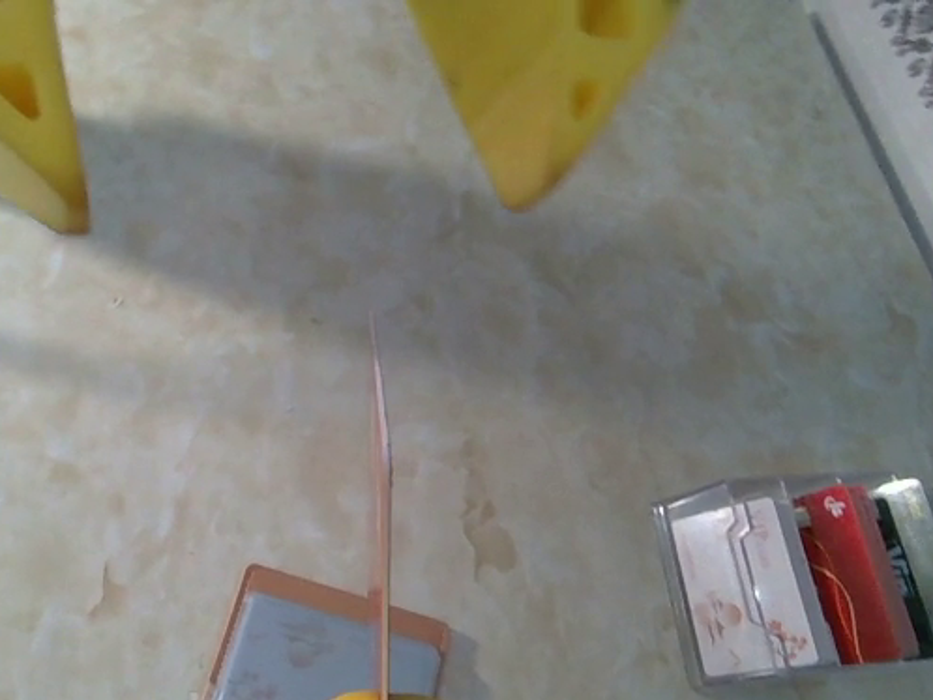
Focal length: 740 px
longest dimension the red credit card at (866,612)
Use millimetres. Just the number. 87
